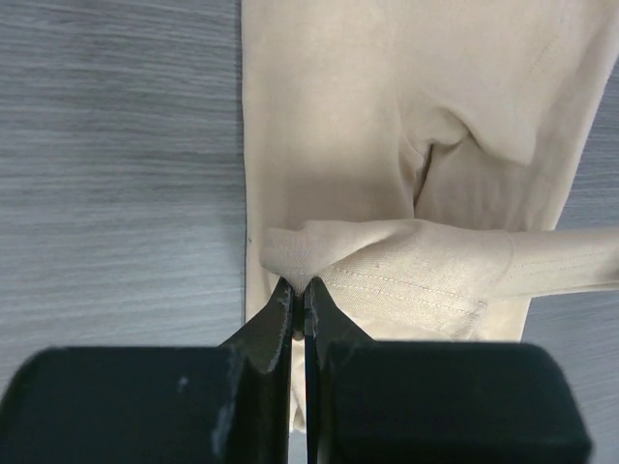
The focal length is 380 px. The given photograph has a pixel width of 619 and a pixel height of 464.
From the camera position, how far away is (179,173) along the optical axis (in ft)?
0.585

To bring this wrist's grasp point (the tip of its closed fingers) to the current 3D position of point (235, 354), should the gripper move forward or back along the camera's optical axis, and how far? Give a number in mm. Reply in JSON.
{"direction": "back", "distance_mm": 115}

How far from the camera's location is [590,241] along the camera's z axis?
7.19 inches

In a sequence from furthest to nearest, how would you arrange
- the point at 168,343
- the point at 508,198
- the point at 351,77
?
the point at 508,198 > the point at 168,343 > the point at 351,77

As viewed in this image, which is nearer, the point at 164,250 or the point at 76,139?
the point at 76,139

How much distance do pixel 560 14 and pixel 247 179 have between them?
19.1cm

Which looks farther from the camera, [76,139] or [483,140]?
[483,140]

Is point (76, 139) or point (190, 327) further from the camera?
point (190, 327)

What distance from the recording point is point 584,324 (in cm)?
34.6

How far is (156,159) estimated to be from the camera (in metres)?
0.173

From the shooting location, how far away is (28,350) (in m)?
0.188

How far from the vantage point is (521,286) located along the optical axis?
7.08 inches

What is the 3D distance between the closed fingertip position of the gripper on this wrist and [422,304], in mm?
63

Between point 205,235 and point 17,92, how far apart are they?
0.095 metres

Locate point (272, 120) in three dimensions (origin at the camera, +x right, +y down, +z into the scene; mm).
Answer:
(-18, -54, 180)

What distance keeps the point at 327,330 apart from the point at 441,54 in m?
0.165

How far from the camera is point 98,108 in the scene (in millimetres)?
157

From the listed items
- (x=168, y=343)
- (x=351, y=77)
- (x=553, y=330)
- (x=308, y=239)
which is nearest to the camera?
(x=308, y=239)

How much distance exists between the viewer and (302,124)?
0.182 metres

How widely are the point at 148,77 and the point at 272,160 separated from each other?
64 mm

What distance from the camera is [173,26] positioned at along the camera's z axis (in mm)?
155

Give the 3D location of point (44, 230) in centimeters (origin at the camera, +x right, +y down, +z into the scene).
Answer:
(-11.9, -0.2, 16.9)

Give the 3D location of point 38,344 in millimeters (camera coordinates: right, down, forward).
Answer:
(-136, 55, 188)

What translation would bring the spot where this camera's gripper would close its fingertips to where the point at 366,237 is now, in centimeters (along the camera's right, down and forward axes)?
(2.6, -1.7, 0.5)

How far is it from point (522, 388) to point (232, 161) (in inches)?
6.67

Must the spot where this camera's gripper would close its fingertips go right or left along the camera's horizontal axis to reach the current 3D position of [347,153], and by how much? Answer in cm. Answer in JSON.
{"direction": "right", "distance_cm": 2.2}

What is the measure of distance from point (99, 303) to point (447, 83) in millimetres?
210
